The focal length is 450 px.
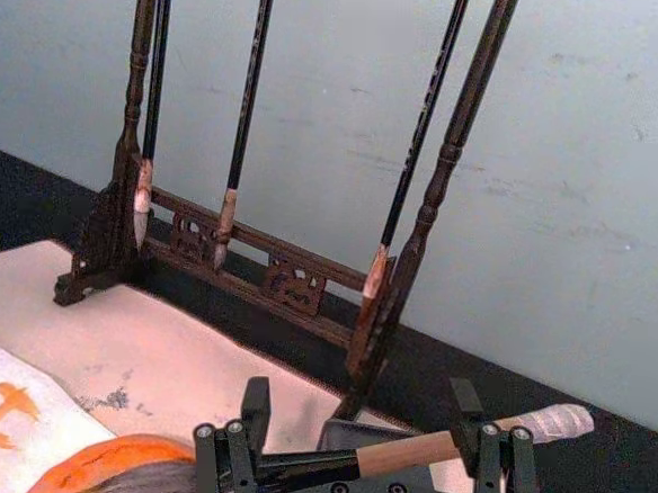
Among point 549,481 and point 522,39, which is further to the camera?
point 522,39

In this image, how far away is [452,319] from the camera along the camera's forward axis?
463 mm

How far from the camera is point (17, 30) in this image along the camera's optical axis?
0.616 m

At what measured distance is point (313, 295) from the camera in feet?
1.079

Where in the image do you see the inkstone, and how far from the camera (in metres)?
(90,466), 0.221 metres

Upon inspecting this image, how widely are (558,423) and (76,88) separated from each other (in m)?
0.665

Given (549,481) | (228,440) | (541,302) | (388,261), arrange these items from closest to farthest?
(228,440) → (388,261) → (549,481) → (541,302)

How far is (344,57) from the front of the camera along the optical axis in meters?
0.441

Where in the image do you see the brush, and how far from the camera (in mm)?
(411, 451), 210 mm

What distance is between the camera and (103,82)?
0.577 metres

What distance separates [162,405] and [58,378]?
0.242 ft

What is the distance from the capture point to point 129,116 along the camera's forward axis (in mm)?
358

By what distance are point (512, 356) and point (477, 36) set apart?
0.309 m

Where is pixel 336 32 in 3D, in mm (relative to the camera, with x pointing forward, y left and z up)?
(437, -7, 211)

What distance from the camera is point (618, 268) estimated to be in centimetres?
38.7

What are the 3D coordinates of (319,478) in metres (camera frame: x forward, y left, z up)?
(0.202, 0.004, -0.107)

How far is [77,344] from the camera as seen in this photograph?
0.335 meters

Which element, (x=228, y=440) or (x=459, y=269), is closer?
(x=228, y=440)

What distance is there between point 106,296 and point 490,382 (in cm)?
36.4
